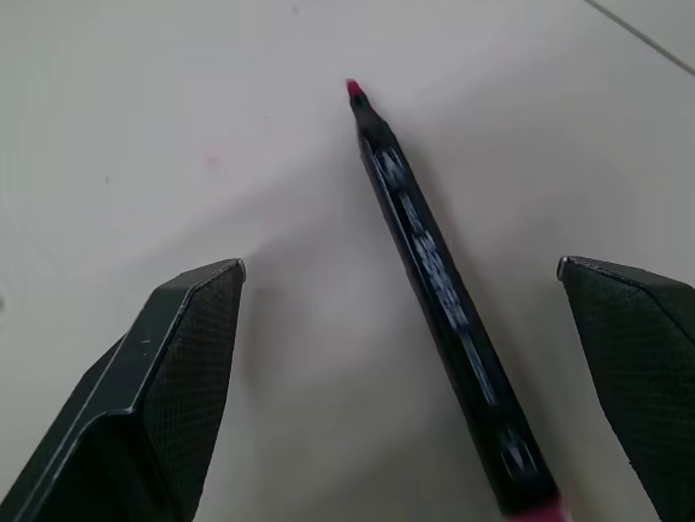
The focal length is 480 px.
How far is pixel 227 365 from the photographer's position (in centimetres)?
8.8

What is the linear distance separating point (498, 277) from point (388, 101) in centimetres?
5.6

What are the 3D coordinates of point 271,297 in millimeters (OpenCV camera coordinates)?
(-18, 9, 112)

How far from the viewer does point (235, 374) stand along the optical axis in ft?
0.343

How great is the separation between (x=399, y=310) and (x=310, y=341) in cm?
2.2

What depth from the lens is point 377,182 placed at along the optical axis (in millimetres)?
114

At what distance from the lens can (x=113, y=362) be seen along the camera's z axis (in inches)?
2.44

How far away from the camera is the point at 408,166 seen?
115mm

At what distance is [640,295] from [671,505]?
0.030 metres

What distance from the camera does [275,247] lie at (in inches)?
4.59

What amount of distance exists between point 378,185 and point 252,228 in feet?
0.109

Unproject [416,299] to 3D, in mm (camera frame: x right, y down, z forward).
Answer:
(16, 9, 112)

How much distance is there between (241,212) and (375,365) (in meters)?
0.050

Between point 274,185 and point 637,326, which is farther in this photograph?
point 274,185

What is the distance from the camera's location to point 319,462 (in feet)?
0.318

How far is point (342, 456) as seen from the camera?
9.8cm

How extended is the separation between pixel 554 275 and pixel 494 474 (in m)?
0.047

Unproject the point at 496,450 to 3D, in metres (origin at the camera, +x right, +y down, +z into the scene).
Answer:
(0.028, 0.036, 0.091)

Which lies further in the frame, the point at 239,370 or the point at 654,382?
the point at 239,370

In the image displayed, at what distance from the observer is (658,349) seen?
7.2cm
